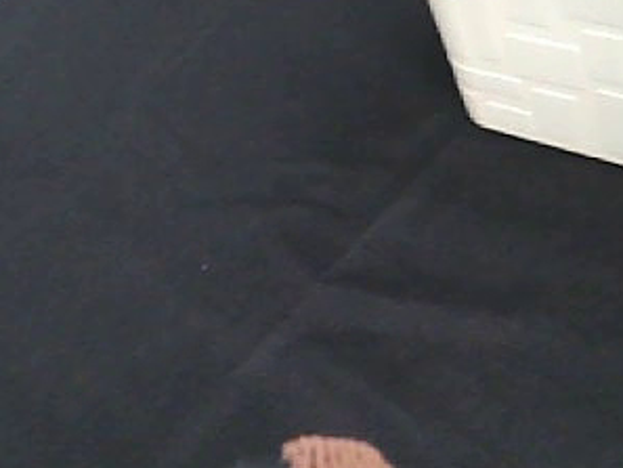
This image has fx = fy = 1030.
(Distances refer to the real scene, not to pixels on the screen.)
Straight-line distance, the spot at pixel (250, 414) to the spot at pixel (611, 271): 10 inches.
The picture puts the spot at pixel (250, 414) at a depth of 28 inches.
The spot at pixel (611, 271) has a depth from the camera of 27 inches.
